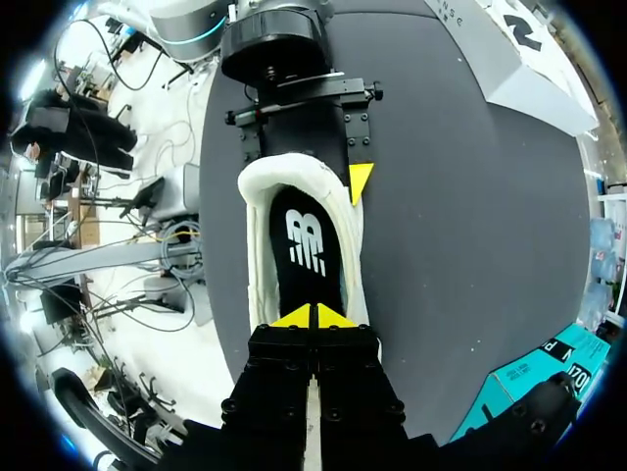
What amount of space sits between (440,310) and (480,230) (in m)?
0.100

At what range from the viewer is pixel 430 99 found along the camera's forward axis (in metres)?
0.180

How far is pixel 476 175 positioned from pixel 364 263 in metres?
0.164

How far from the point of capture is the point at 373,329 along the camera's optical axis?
0.205m

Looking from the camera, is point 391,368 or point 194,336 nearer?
point 391,368

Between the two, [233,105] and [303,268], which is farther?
[233,105]

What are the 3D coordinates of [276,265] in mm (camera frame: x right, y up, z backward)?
(-34, -30, -178)

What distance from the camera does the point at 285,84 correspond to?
0.141 m

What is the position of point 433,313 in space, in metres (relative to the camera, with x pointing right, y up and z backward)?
(0.131, -0.091, -0.190)

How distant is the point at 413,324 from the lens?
195mm

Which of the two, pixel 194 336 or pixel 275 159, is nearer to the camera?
pixel 275 159

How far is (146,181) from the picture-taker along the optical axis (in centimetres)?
127.2

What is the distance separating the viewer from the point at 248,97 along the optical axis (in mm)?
224

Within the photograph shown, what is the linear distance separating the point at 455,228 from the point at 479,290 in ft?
0.277

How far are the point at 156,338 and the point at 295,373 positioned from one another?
7.323 ft

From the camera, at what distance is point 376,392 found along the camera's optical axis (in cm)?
5.3

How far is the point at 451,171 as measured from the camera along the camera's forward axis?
0.594 ft

